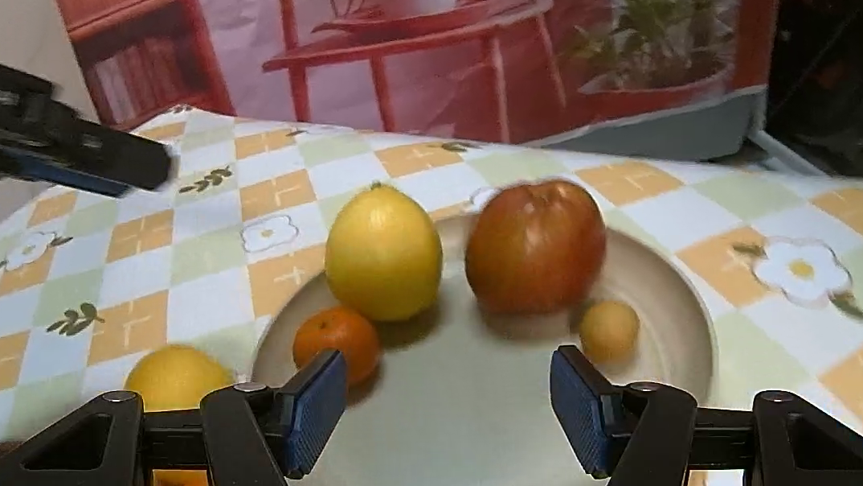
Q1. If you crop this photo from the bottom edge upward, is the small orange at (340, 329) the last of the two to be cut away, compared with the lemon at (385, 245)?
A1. no

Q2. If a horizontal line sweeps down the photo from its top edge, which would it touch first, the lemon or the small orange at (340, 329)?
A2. the lemon

